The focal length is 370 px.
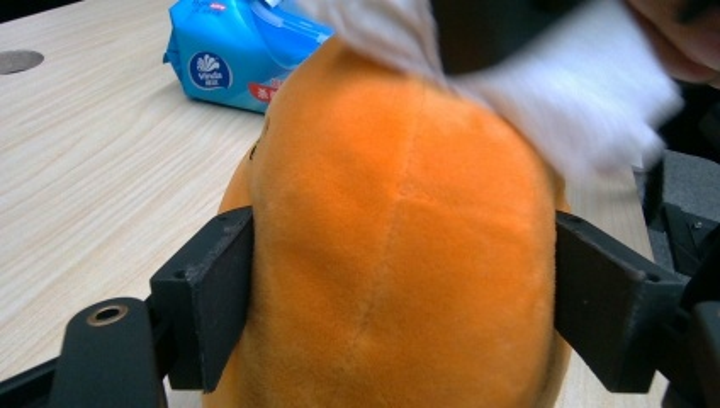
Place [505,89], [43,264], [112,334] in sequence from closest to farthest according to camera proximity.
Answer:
[112,334]
[505,89]
[43,264]

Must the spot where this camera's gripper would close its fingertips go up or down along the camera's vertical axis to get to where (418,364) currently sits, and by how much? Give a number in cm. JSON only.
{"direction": "down", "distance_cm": 2.1}

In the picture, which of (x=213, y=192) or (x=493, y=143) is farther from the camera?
(x=213, y=192)

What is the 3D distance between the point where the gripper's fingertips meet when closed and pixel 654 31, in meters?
0.118

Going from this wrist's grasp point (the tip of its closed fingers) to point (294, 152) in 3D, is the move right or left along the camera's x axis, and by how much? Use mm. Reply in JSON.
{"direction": "left", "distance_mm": 22}

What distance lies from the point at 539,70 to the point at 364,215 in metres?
0.049

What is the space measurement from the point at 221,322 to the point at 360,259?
2.9 cm

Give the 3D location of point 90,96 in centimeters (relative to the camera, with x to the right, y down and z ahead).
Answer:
(-21.5, -8.7, 29.2)

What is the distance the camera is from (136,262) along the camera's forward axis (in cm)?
18.8

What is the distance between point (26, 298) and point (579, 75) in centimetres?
23.3

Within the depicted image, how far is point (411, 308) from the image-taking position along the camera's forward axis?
6.5 cm

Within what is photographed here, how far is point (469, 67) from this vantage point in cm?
7.5

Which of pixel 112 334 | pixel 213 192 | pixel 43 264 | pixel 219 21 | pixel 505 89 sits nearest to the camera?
pixel 112 334

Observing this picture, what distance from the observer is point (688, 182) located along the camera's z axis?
1.307 metres

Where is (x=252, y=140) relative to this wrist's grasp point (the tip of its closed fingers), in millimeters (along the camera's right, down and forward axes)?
(-88, -54, 154)

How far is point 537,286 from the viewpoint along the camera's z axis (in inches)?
2.72

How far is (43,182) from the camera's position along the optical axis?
0.222 metres

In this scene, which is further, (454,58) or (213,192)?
(213,192)

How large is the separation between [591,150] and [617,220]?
0.654 feet

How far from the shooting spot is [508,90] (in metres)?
0.078

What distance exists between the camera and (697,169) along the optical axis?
137.3 cm

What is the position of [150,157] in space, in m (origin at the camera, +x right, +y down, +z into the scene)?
(-0.141, -0.032, 0.246)

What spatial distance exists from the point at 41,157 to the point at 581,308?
305 millimetres

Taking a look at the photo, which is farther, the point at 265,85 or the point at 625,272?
the point at 265,85

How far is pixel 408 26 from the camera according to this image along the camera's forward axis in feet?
0.236

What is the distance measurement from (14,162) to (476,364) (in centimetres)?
29.8

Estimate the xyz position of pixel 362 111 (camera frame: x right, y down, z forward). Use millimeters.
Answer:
(0, -17, 67)
